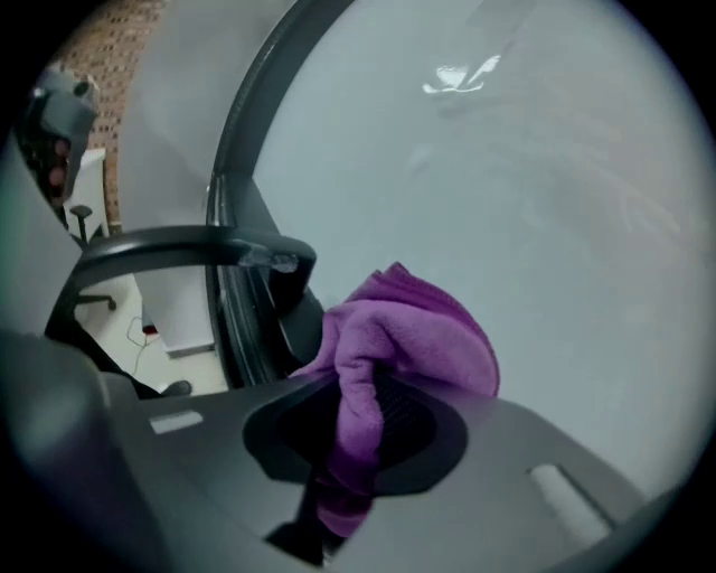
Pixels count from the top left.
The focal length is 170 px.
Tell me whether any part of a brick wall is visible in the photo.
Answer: Yes, part of a brick wall is visible.
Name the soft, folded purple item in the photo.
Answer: A cloth.
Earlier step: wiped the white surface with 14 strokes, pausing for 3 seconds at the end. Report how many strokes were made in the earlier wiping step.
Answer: 14 strokes
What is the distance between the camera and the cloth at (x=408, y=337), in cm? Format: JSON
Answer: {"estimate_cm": 8.5}
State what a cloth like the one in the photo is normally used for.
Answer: It is normally used for wiping or drying surfaces.
